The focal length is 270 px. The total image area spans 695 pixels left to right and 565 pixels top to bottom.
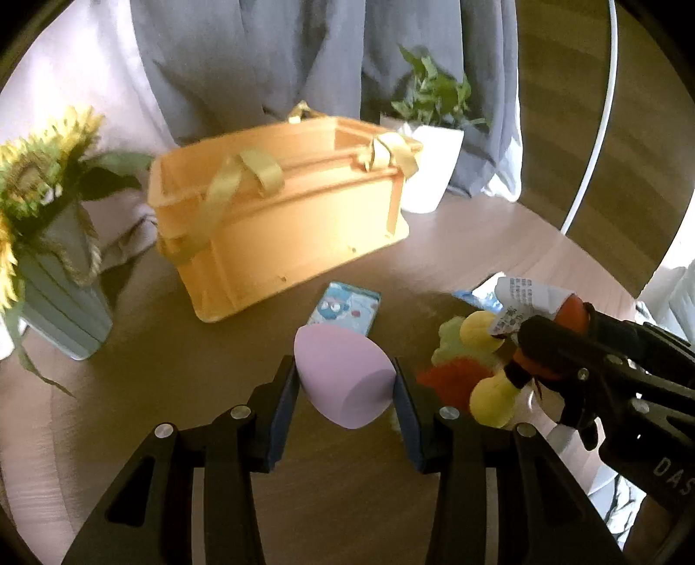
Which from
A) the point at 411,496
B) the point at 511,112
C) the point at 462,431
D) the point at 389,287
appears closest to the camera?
the point at 462,431

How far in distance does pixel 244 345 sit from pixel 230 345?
0.014m

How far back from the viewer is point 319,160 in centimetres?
20.2

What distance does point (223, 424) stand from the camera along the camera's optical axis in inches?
2.81

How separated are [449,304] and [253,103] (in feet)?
1.244

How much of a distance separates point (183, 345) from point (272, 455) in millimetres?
209

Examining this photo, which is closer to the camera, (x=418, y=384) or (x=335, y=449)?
(x=418, y=384)

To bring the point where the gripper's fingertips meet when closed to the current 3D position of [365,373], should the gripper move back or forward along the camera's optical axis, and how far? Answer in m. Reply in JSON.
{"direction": "back", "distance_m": 0.033}

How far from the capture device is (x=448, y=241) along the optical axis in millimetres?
367

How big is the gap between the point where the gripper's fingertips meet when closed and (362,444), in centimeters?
9.5

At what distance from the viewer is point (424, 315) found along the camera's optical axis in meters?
0.269

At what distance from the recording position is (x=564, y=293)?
0.094 m

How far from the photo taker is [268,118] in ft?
1.095

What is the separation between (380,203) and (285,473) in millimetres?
287

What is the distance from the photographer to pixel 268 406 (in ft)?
0.275

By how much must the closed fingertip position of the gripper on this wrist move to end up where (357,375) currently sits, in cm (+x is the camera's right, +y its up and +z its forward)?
(0.5, 0.4, -3.3)

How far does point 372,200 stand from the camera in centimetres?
28.5

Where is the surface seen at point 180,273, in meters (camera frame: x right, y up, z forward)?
(-0.159, 0.021, 0.221)

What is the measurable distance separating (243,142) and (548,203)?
0.614 metres

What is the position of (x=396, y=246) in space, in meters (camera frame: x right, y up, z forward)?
(0.068, 0.065, 0.347)

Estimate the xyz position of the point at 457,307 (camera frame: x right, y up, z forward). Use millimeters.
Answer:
(126, -14, 280)

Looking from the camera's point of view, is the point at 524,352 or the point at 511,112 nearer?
the point at 524,352

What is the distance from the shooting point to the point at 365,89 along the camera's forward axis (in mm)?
395

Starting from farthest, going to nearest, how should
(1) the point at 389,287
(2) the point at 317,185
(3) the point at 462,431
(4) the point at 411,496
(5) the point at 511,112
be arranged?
(5) the point at 511,112, (1) the point at 389,287, (2) the point at 317,185, (4) the point at 411,496, (3) the point at 462,431

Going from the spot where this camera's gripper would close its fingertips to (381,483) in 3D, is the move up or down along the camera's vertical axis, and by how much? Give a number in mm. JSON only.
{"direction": "down", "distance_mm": 105}

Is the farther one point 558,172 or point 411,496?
point 558,172

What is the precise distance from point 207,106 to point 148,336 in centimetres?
31.5
